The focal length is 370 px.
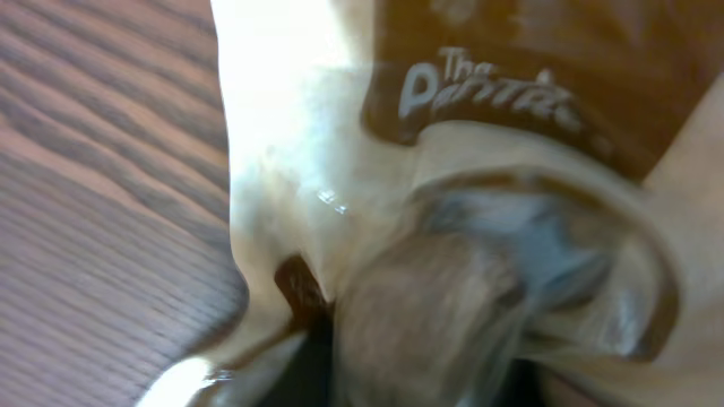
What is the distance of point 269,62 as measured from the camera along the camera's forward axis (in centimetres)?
10.3

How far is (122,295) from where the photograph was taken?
10.6 centimetres

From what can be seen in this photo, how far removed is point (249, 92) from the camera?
0.103 m

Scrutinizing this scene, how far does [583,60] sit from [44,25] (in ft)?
0.522

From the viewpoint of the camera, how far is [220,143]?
0.356ft

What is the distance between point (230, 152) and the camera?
106 millimetres

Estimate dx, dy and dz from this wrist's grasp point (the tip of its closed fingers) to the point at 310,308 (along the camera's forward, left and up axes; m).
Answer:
(0.001, 0.013, 0.006)

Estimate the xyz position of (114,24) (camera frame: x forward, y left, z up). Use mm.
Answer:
(109, 75, 54)

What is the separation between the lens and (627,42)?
0.352 ft

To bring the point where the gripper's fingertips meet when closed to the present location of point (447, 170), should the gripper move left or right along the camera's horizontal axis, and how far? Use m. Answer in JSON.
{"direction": "right", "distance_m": 0.023}

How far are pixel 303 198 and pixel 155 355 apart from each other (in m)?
0.063

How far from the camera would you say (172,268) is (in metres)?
0.106

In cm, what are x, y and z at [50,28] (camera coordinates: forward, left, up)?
(10.8, 9.3, 5.2)

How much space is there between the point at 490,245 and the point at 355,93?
55 mm

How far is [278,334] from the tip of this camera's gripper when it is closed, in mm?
22

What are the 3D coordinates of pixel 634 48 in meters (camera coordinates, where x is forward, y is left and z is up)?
(0.107, -0.080, 0.046)

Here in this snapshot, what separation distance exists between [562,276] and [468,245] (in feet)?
0.091

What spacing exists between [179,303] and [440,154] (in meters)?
0.086

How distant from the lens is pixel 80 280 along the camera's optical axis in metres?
0.105

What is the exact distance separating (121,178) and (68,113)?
0.025m

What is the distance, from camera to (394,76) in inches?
4.03

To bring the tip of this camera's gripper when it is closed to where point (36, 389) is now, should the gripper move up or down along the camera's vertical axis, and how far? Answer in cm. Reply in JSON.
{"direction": "down", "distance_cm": 1.9}
